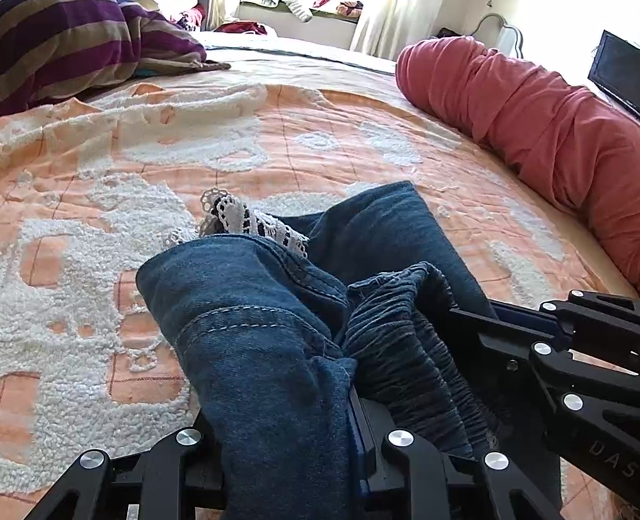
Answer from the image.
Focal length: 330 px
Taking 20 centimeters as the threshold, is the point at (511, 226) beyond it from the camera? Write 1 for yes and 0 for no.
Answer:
1
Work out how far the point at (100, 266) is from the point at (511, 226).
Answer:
49.3 centimeters
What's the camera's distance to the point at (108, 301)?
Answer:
18.1 centimeters
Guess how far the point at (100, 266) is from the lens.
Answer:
19.8 centimeters
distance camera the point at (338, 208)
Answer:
19.3 centimeters
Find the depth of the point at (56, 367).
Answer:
13.7 centimeters
